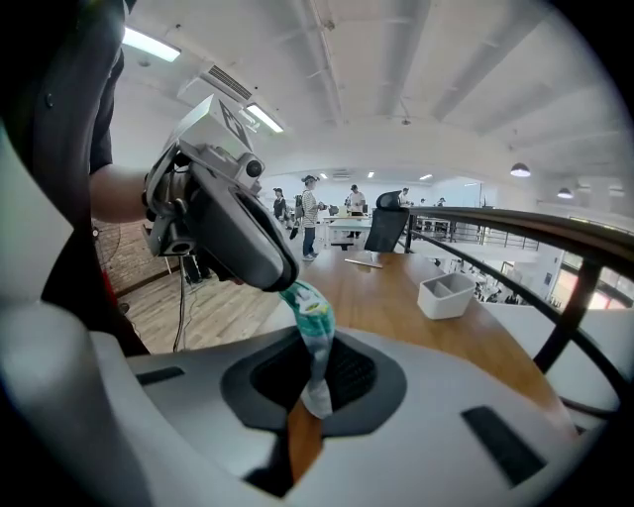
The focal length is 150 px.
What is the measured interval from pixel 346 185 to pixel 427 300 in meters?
4.986

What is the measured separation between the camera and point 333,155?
3.654 metres

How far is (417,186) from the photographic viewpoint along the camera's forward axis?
3.890 meters

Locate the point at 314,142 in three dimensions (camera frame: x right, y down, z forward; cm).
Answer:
(-7.7, -296.9, 360.2)

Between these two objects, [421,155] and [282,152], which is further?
[282,152]

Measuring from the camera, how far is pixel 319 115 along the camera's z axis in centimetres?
293.4

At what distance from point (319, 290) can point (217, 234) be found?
0.410 metres

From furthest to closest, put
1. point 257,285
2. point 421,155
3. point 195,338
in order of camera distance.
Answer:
point 421,155 > point 195,338 > point 257,285

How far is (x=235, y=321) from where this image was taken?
1.271m

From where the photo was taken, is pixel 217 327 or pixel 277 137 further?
pixel 277 137

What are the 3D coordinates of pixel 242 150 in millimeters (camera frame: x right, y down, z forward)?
(-74, -98, 121)

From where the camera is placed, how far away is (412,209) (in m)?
1.025

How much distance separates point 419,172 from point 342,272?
4.671 meters

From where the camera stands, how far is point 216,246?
0.243ft

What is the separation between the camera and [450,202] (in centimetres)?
354.3

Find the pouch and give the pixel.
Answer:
[311, 322]

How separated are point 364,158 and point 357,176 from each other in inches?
37.46

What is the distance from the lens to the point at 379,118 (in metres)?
2.943
